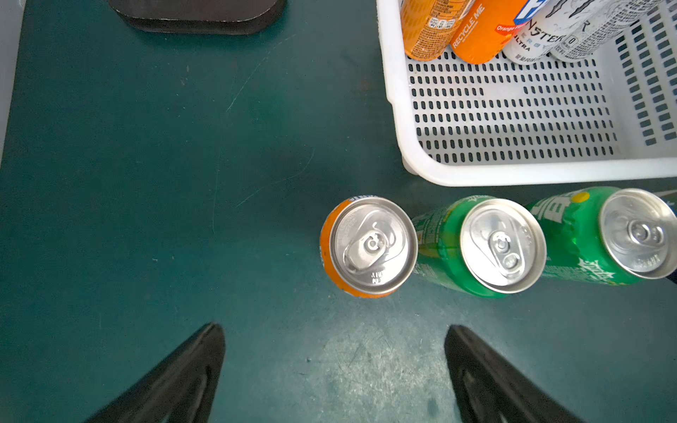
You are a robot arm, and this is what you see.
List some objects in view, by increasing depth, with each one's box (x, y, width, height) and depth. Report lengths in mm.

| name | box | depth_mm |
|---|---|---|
| orange soda can | [320, 196, 97, 102] | 142 |
| green soda can | [412, 195, 134, 103] | 147 |
| white drink can | [503, 0, 108, 64] | 238 |
| orange soda can | [451, 0, 96, 64] | 243 |
| orange soda can | [401, 0, 74, 61] | 245 |
| white drink can | [551, 0, 112, 62] | 273 |
| white plastic basket | [377, 0, 300, 186] | 284 |

